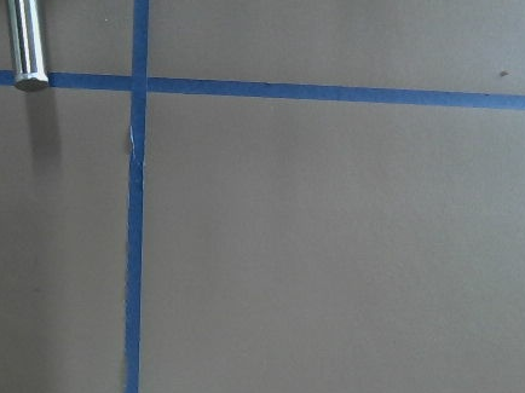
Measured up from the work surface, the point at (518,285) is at 0.0 centimeters.
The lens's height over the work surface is 37.1 centimeters.
